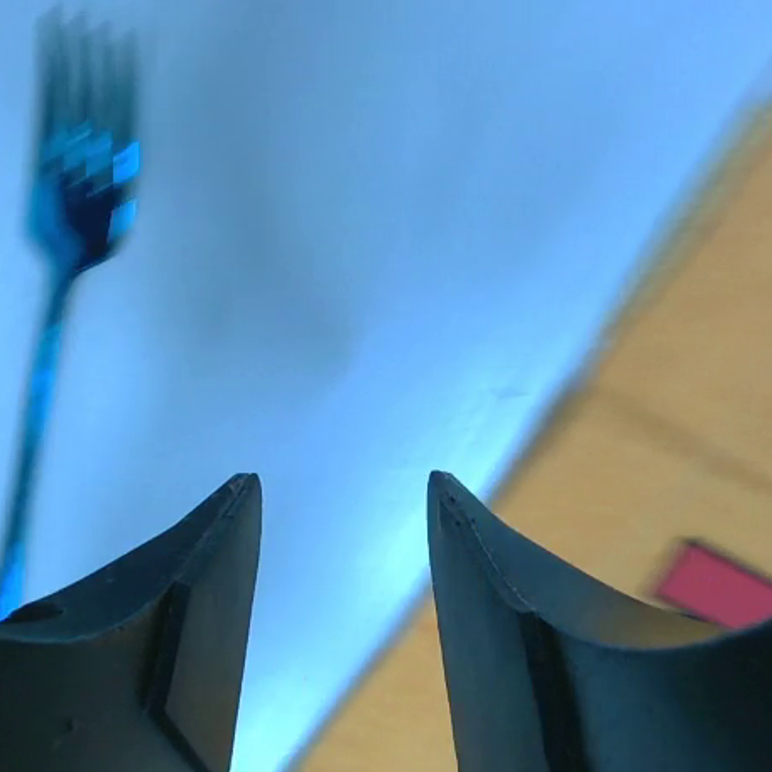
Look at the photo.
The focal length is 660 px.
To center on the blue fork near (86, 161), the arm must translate left.
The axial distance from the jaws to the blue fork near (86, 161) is 7.0 cm.
